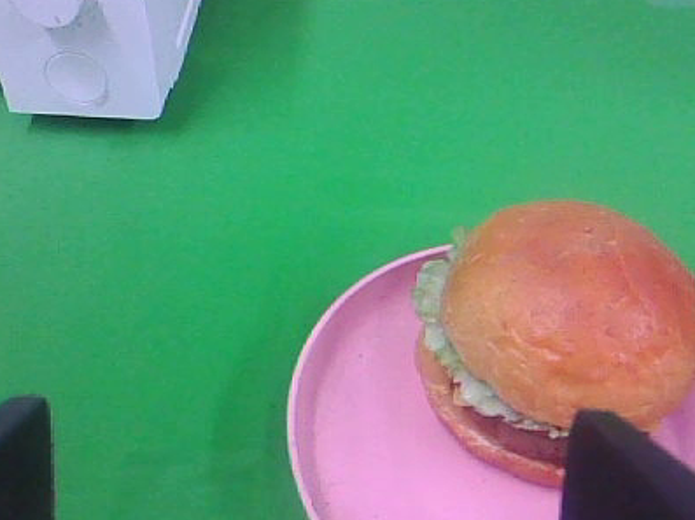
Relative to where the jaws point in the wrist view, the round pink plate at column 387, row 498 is 16.8 cm down.
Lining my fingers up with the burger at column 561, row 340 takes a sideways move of 9.7 cm right.
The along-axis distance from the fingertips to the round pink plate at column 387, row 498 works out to 21.2 cm.
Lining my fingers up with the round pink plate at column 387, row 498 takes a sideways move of 3.4 cm right.
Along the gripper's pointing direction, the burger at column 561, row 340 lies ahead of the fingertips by 19.6 cm.
